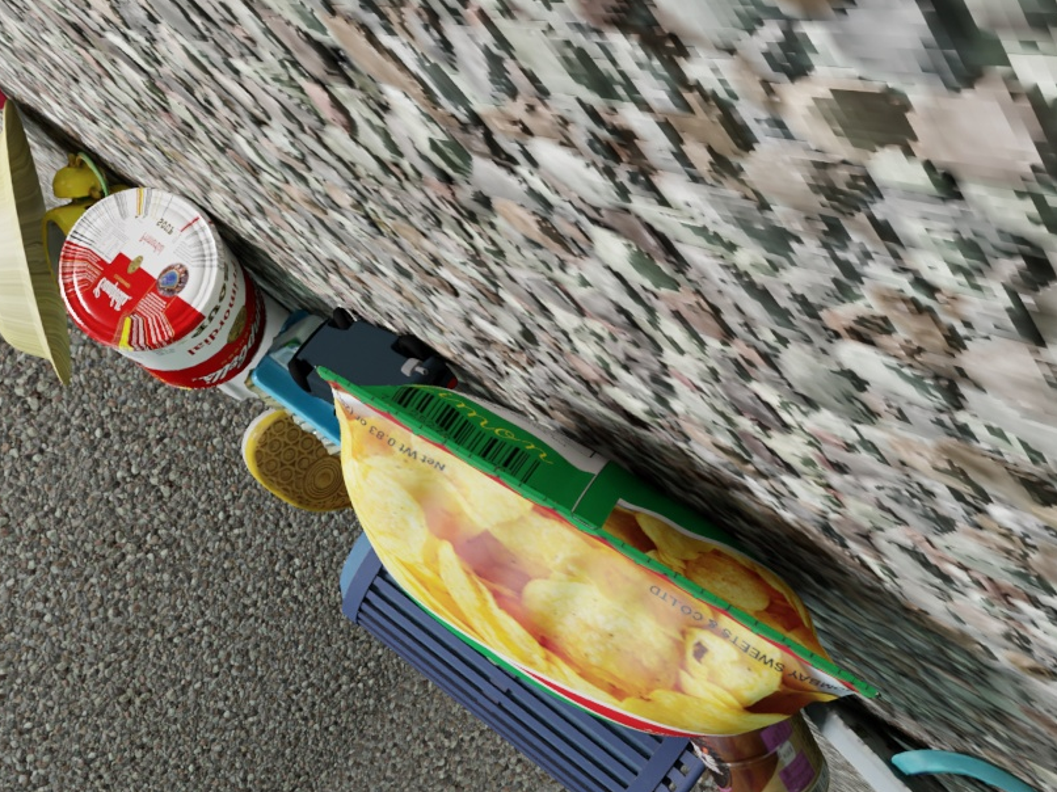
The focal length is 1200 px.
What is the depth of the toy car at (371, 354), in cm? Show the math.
Edges: (290, 374), (441, 355)
Actual size ≈ 7.2 cm
Size in pixels = sqrt((441 - 290)^2 + (374 - 355)^2) = 152 px
Distance = focal length * actual size / size in pixels = 1200 * 7.2 / 152 = 56.8 cm
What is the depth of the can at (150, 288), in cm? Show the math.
Edges: (71, 227), (261, 343)
Actual size ≈ 12.4 cm
Size in pixels = sqrt((261 - 71)^2 + (343 - 227)^2) = 223 px
Distance = focal length * actual size / size in pixels = 1200 * 12.4 / 223 = 66.7 cm
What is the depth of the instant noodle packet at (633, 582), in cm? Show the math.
Edges: (320, 368), (869, 696)
Actual size ≈ 25.8 cm
Size in pixels = sqrt((869 - 320)^2 + (696 - 368)^2) = 640 px
Distance = focal length * actual size / size in pixels = 1200 * 25.8 / 640 = 48.4 cm
